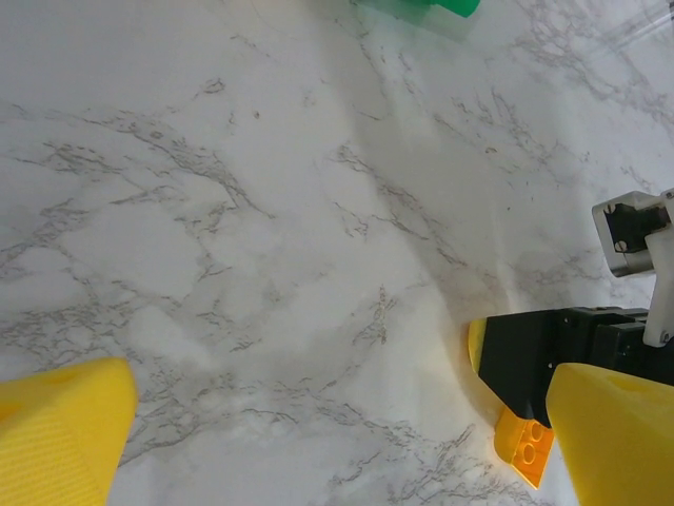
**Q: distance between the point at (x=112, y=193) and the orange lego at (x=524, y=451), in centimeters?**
28.8cm

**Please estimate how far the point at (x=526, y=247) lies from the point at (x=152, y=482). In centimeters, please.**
30.5cm

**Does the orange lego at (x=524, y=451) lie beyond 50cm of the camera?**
no

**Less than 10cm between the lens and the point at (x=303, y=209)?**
no

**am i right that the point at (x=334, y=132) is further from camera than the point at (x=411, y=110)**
no

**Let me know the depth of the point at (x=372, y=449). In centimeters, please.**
23.4cm

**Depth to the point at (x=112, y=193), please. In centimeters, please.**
19.0cm

